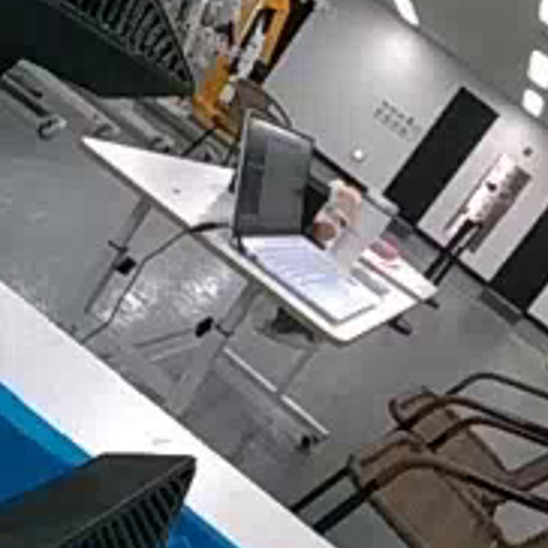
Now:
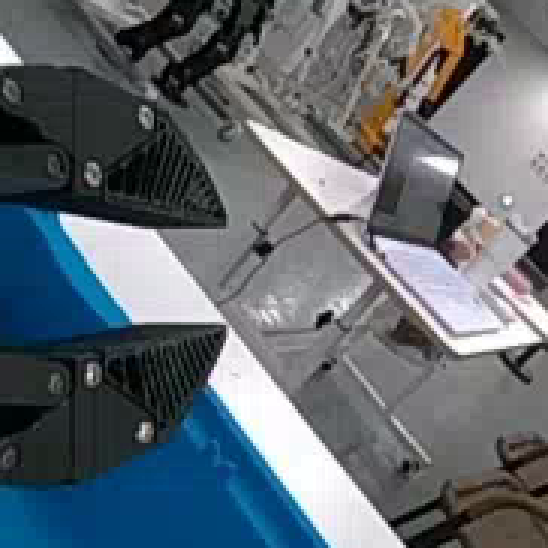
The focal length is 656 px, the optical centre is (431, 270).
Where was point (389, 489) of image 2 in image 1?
[292, 466]
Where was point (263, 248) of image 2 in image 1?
[125, 266]
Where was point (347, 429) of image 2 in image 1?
[239, 417]
